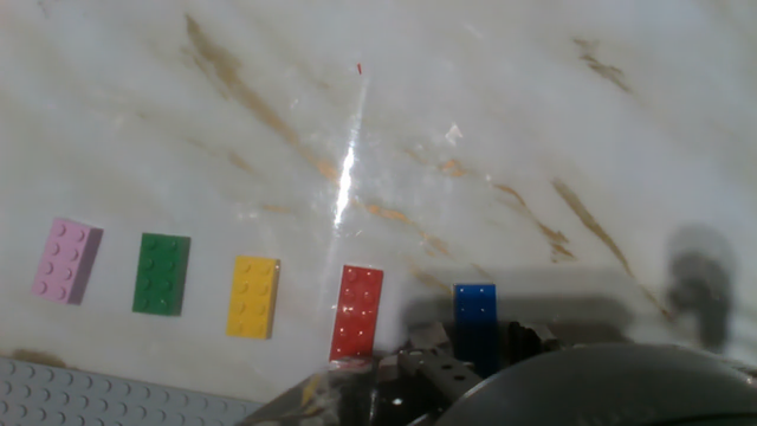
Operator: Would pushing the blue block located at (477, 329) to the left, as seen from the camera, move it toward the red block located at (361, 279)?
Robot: Yes.
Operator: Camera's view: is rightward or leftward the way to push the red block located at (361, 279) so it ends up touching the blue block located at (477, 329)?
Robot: Rightward.
